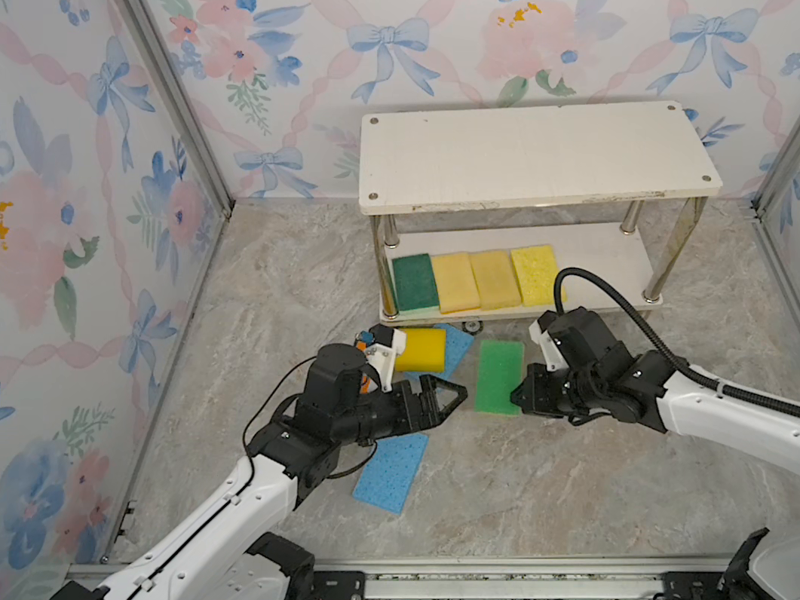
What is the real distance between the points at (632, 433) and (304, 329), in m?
0.598
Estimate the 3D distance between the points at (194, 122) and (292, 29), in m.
0.286
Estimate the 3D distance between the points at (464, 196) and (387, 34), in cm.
40.1
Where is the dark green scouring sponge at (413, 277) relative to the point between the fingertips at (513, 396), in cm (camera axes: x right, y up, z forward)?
-16.3, 17.7, 15.0
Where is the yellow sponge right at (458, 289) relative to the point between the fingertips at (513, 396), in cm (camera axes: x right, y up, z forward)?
-8.3, 15.5, 13.5
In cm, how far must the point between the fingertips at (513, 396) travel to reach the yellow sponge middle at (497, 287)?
21.2
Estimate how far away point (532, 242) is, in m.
1.075
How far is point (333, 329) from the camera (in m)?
1.033
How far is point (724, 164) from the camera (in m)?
1.196
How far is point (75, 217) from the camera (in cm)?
77.8
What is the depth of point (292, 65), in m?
1.017
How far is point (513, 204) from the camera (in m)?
0.762
